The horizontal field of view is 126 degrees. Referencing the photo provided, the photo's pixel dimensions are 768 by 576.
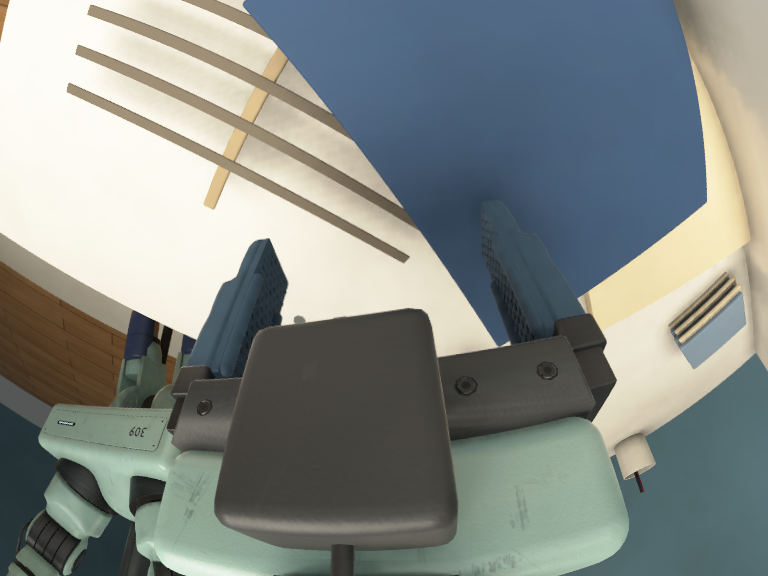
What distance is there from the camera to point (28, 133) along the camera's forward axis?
0.184 metres

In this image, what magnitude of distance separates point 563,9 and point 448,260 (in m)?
0.152

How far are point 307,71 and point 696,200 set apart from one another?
0.933 feet

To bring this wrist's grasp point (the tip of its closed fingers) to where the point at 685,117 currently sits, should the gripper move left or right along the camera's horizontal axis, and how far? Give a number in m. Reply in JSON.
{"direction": "right", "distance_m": 0.203}

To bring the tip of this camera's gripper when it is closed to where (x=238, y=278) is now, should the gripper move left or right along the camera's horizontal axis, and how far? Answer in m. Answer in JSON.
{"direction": "left", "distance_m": 0.054}

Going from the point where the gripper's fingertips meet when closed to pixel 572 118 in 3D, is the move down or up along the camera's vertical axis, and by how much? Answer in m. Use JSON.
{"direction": "up", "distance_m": 0.069}

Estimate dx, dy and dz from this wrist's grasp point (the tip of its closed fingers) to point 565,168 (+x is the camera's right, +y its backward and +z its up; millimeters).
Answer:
(103, -10, 46)

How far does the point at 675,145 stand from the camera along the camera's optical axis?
0.528 ft

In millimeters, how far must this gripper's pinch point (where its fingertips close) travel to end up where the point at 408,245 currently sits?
147

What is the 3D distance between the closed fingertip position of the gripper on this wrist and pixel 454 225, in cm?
4.8

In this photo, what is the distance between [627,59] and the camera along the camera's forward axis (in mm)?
129

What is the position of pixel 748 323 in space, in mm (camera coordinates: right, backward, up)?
(763, -437, -74)

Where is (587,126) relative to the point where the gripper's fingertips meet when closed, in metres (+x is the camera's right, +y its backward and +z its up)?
(0.114, 0.004, 0.068)

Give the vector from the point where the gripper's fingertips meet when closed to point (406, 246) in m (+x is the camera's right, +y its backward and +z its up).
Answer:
(0.023, -0.145, 0.016)

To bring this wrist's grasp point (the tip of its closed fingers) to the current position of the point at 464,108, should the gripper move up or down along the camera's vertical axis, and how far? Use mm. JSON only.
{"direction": "up", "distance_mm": 64}

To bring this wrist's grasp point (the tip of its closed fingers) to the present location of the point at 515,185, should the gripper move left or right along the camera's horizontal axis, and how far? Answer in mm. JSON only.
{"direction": "right", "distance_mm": 73}

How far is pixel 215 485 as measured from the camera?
0.057 m

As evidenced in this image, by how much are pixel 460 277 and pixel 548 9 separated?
157mm

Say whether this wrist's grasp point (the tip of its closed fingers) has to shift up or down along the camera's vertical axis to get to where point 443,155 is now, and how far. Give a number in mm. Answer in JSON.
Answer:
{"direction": "up", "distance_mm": 44}

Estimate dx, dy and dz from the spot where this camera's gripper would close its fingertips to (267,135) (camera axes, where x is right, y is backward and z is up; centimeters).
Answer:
(-7.0, -3.8, 7.5)
